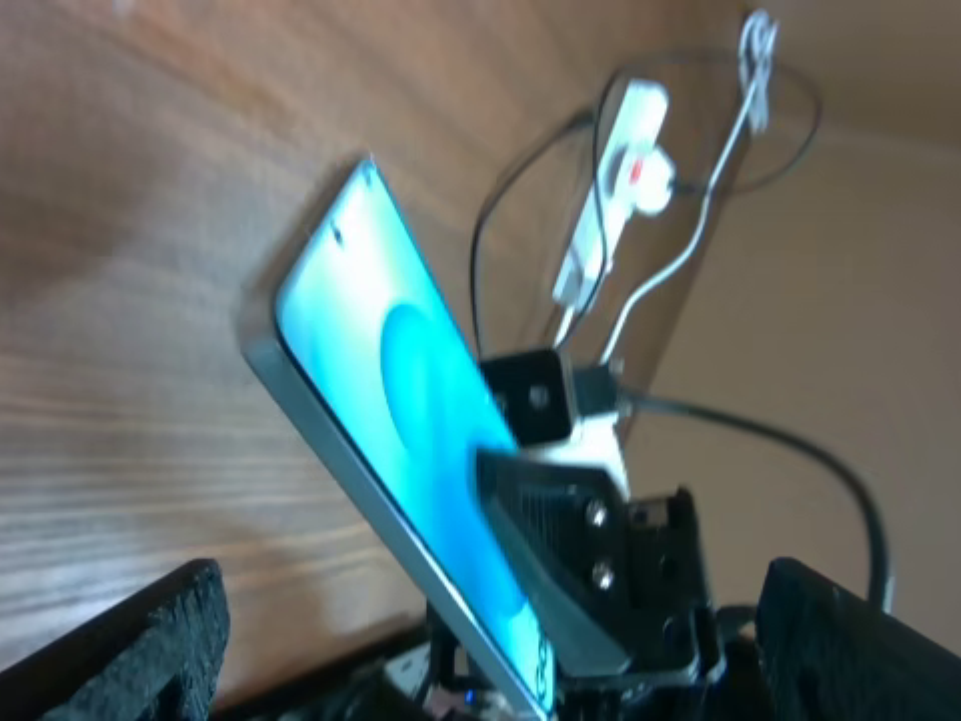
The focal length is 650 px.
Depth reading at the phone?
about 124mm
How far should the fingers shift up or down, in the wrist frame, to be in line with the phone?
up by 19mm
need to line the fingers up with the phone, which way, left or right?
left
